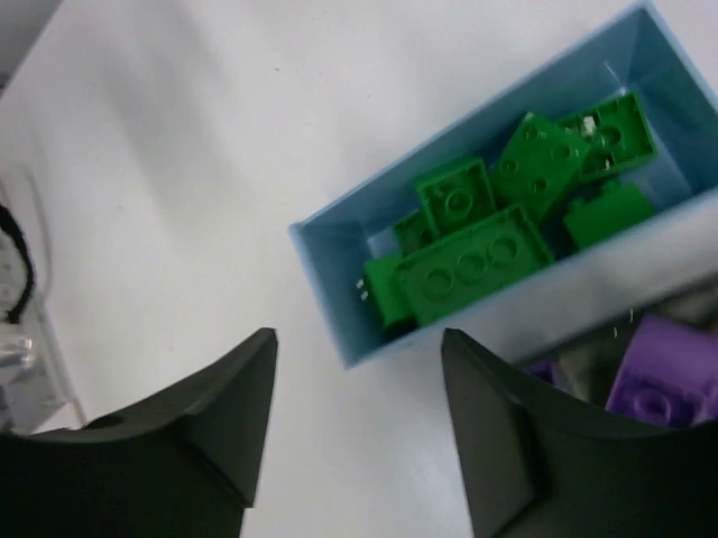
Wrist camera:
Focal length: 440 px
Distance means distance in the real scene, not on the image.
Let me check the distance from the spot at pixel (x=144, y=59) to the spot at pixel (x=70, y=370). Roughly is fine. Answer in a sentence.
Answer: Measured point to point, the spot at pixel (x=144, y=59) and the spot at pixel (x=70, y=370) are 29 cm apart.
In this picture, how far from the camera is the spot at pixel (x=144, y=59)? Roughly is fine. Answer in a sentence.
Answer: The spot at pixel (x=144, y=59) has a depth from the camera of 38 cm.
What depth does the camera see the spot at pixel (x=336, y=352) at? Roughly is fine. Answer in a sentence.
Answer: Seen from the camera, the spot at pixel (x=336, y=352) lies at a depth of 29 cm.
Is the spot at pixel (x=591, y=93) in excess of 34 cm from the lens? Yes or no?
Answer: no
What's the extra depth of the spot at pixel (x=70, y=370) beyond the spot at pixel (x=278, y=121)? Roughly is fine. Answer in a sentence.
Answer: Behind the spot at pixel (x=278, y=121), at a greater camera distance, sits the spot at pixel (x=70, y=370), by 10 cm.
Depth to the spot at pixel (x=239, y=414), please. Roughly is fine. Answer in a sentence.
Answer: The estimated depth of the spot at pixel (x=239, y=414) from the camera is 10 cm.
